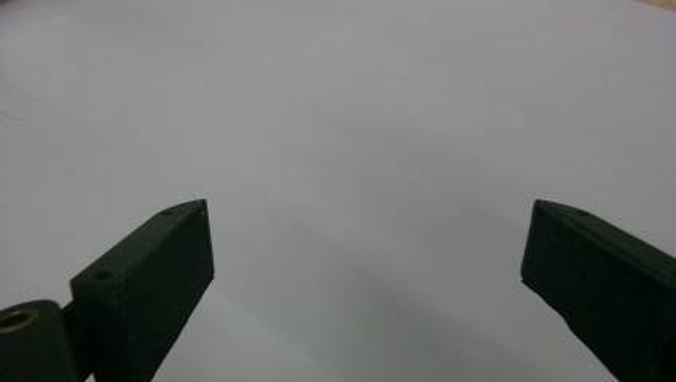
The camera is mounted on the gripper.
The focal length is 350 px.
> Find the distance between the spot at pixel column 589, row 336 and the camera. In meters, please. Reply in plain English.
The distance between the lens and the spot at pixel column 589, row 336 is 0.075 meters.
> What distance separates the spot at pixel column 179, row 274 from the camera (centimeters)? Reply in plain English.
The depth of the spot at pixel column 179, row 274 is 7.5 centimeters.
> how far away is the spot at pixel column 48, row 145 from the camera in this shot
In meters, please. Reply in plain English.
Relative to the camera, the spot at pixel column 48, row 145 sits at a depth of 0.179 meters.
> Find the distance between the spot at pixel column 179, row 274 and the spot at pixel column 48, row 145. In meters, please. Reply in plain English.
The direct distance between the spot at pixel column 179, row 274 and the spot at pixel column 48, row 145 works out to 0.161 meters.
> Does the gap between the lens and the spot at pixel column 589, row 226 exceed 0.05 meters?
Yes
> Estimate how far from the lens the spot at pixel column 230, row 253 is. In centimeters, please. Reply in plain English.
The range from the camera to the spot at pixel column 230, row 253 is 15.0 centimeters.
